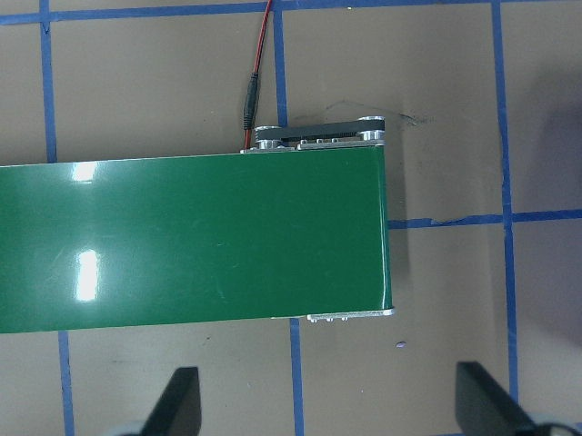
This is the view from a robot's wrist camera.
Between the surface at (x=105, y=250) and the surface at (x=546, y=174), which is at greater depth?
The surface at (x=546, y=174)
Depth of the surface at (x=471, y=225) from the viewer?
46.1 cm
How far is the surface at (x=436, y=169) from me, looking through this camera?
45.8 cm
Between the surface at (x=278, y=242) and the surface at (x=328, y=15), which is nearer the lens?
The surface at (x=278, y=242)
Please estimate how far the surface at (x=328, y=15) lies from the surface at (x=471, y=225).
27.5 cm
